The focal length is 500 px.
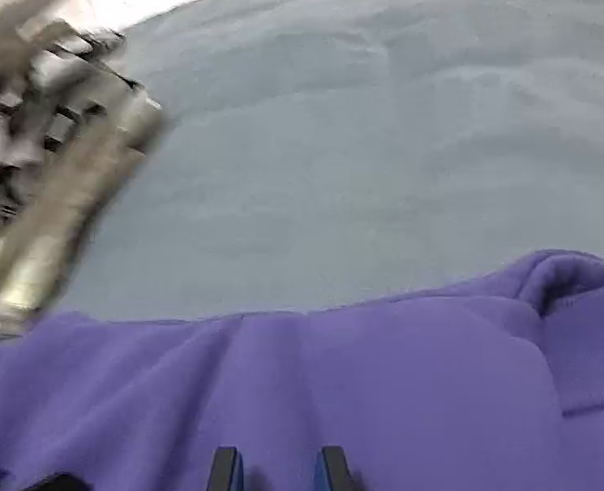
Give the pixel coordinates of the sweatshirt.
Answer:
(439, 391)

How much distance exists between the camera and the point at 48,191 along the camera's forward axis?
1.081 feet

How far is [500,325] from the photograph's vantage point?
0.15m

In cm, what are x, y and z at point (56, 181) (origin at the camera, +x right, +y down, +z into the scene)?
(-18.0, -5.4, 33.7)

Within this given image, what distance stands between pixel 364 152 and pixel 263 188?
7.0 centimetres

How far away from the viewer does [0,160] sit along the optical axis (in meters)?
0.28

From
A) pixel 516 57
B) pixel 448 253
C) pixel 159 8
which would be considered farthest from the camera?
pixel 159 8

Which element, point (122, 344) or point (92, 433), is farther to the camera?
point (122, 344)

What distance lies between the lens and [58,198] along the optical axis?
340 mm

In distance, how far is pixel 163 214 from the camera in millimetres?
345

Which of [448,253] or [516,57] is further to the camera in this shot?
[516,57]

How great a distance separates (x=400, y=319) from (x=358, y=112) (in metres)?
0.24

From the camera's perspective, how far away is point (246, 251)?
0.28 meters

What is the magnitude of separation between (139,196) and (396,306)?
272mm

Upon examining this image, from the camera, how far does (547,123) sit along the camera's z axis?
0.29 metres

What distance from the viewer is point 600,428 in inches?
5.20

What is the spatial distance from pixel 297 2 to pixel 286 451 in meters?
0.66

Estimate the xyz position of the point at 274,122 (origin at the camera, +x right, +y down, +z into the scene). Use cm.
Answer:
(-2.1, -10.0, 39.3)
